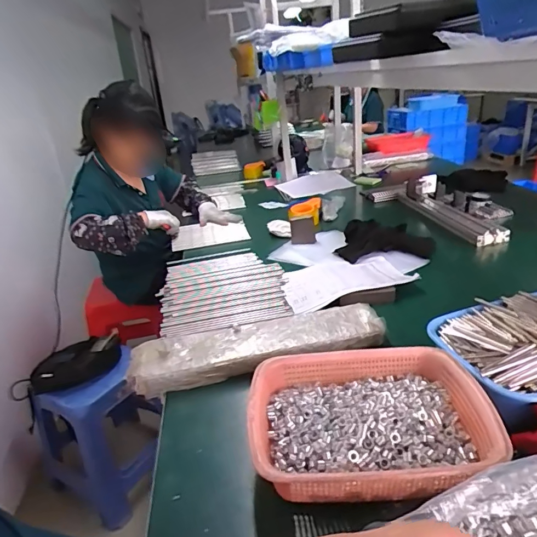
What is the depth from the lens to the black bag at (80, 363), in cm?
126.2
